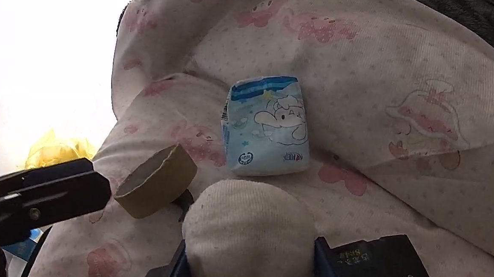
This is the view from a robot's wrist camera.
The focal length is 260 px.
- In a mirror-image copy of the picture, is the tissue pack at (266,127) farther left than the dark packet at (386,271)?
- No
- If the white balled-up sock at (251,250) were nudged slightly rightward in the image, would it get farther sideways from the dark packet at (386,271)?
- No
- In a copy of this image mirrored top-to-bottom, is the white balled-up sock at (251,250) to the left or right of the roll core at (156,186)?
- Right
